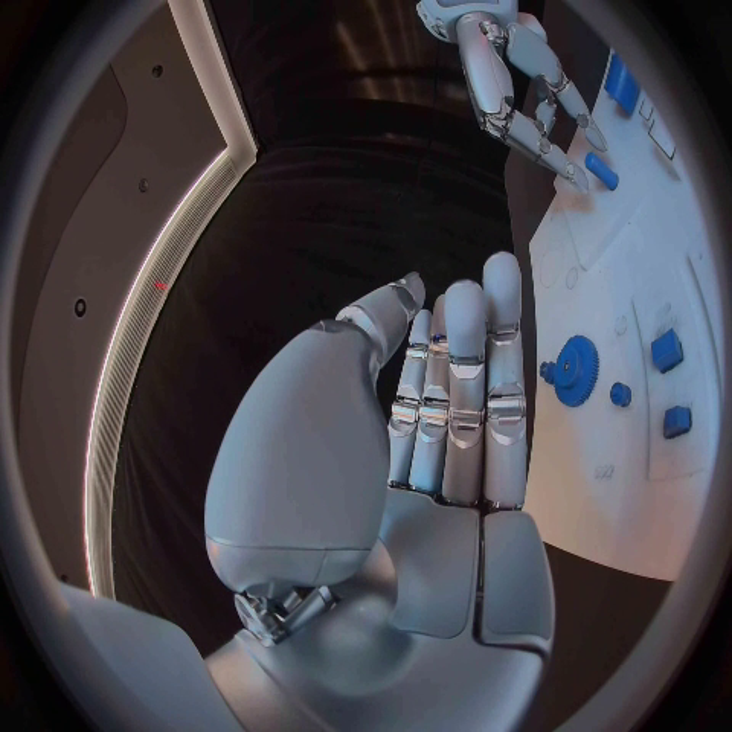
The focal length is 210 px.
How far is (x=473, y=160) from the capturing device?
2.706ft

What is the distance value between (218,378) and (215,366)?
0.161 ft

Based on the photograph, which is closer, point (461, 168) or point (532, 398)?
point (532, 398)

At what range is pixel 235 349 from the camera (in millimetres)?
671

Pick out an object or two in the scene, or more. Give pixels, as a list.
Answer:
- plate (610, 505)
- gear (574, 371)

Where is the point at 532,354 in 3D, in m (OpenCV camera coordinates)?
(0.261, -0.017, 0.269)

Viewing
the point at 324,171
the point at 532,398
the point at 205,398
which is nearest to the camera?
the point at 532,398

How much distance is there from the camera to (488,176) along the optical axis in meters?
0.773

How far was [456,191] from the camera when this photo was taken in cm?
75.1

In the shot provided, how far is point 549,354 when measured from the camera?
0.221 meters

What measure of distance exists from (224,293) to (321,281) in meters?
0.468

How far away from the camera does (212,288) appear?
78.8 centimetres

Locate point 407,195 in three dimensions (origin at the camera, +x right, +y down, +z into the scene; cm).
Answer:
(16.6, -58.3, 76.0)

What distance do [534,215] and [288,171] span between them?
1.217 meters

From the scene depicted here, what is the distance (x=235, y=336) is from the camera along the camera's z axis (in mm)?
688

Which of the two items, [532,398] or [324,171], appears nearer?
[532,398]

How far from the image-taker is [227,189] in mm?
1088

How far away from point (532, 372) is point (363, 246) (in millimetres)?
632
